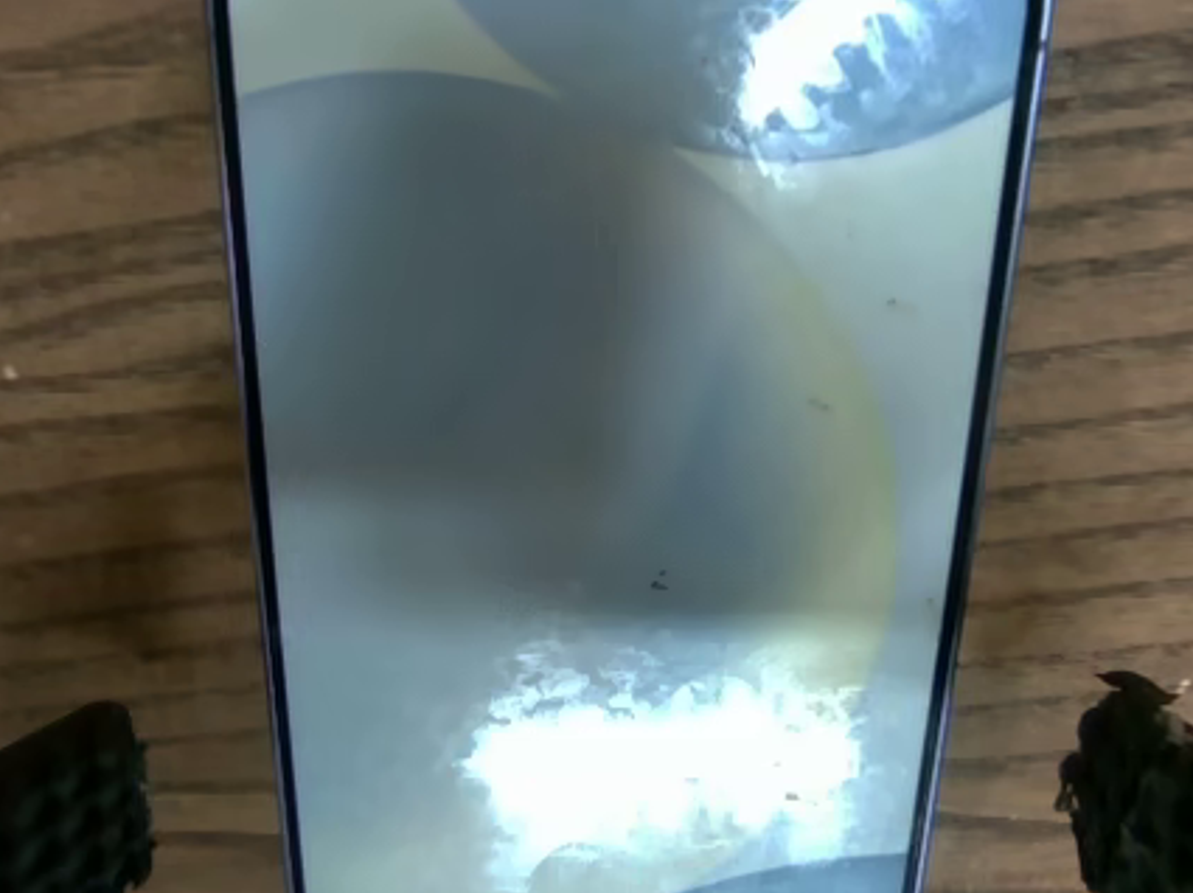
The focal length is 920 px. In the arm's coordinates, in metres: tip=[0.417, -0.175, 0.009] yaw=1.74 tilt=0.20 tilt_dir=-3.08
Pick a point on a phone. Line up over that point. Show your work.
Phone: at (627, 158)
Spot straight below the gripper: (573, 723)
Offset right in the image ≈ 0.005 m
Offset up in the image ≈ 0.060 m
Image right, in the arm's axes = (cos(yaw), sin(yaw)) = (cos(1.74), sin(1.74)) = (-0.168, 0.986)
Image up, in the arm's axes = (-sin(yaw), cos(yaw)) = (-0.986, -0.168)
Move = offset right × image right + offset up × image up = 0.005 × (-0.168, 0.986) + 0.060 × (-0.986, -0.168) = (-0.060, -0.005) m
New position = tip + move = (0.417, -0.175) + (-0.060, -0.005) = (0.357, -0.180) m
Distance to move = √((-0.060)² + (-0.005)²) = 0.060 m
Lined up before moving (within 0.02 m)? 0.060 ≥ 0.02, so no
